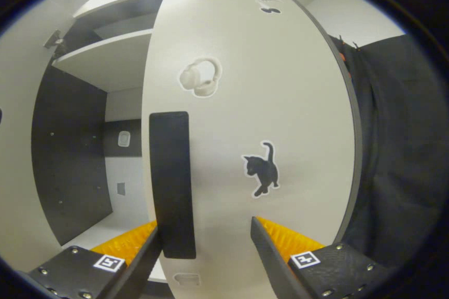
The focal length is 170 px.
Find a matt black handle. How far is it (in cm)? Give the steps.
Position in the image: (171, 184)
Edges: (152, 186), (191, 184)
Size in pixels = sqrt((191 - 152)**2 + (186 - 184)**2) = 39 px
Physical size ~ 2.9 cm
Depth = focal length * physical size / size in pixels = 170 * 2.9 / 39 = 12.6 cm
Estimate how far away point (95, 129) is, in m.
0.396
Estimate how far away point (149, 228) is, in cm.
12.1
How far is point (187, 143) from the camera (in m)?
0.115
